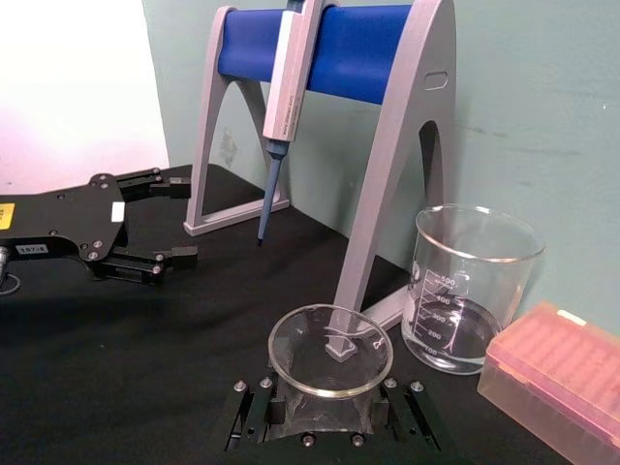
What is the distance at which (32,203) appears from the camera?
10.70 inches

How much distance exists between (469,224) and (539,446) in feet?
0.563

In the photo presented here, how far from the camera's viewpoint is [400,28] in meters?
0.263

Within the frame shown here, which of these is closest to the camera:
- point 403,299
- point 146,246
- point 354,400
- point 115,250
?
point 354,400

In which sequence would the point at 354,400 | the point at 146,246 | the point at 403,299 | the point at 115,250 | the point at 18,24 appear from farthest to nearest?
the point at 18,24 → the point at 146,246 → the point at 403,299 → the point at 115,250 → the point at 354,400

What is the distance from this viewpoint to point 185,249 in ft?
0.918

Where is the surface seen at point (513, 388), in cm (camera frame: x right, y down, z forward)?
(14.8, 11.2, 27.2)

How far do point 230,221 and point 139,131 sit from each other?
57.0cm

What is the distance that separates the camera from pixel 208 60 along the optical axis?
1.465 feet

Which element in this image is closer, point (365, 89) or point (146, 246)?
point (365, 89)

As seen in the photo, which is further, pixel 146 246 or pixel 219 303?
pixel 146 246

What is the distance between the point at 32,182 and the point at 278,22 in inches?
30.90

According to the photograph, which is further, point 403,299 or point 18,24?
point 18,24

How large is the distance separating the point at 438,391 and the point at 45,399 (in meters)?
0.302

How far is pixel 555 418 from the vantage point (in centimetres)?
25.2

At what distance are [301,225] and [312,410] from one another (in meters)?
0.420

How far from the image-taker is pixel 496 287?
0.270 metres

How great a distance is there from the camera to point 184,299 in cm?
39.3

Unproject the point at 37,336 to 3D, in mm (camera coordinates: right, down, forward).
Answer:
(-245, 95, 343)

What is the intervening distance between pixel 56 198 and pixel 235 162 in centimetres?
45.2

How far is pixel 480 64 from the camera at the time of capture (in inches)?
12.51

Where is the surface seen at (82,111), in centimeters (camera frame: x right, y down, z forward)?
(-51.2, -27.5, 86.1)

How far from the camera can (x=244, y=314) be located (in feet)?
1.232
